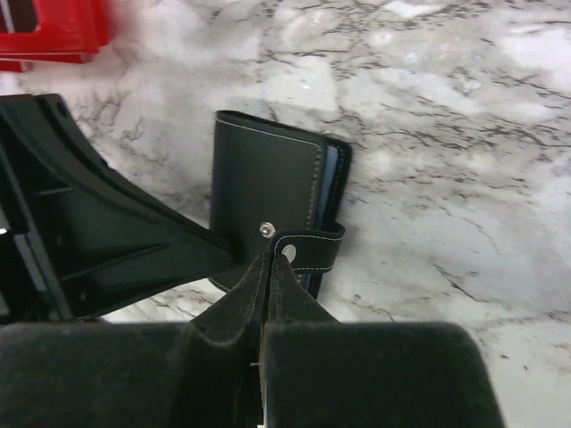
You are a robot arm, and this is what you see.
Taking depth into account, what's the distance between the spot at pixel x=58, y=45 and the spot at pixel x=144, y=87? approx. 5.1 cm
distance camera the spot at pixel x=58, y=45 approx. 20.2 cm
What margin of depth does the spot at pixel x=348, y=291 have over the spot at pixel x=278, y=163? approx. 2.7 cm
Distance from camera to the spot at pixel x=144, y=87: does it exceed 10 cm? yes
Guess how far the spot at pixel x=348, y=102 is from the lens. approx. 16.3 cm
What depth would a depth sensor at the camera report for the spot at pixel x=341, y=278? approx. 19.3 cm
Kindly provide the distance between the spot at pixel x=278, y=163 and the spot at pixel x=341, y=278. approx. 7.3 cm
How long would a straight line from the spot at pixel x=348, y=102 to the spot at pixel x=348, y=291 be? approx. 9.9 cm
